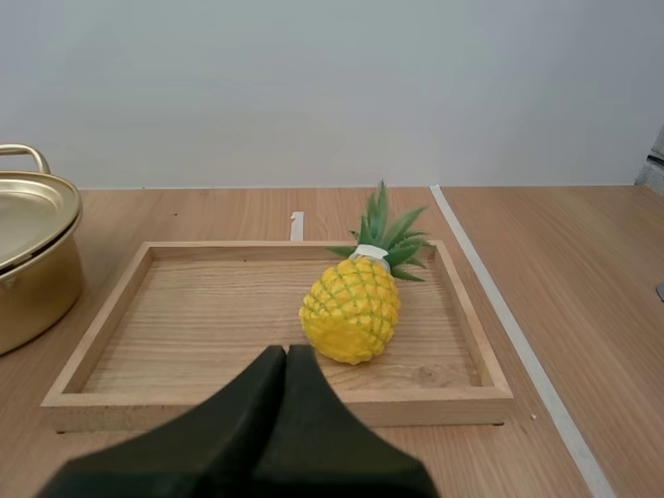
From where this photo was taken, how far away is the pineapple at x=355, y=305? Approx. 9.1 in
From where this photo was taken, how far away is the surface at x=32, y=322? Approx. 10.8 in
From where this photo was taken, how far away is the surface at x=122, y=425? Approx. 8.9 in
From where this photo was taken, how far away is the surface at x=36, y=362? Approx. 10.6 in
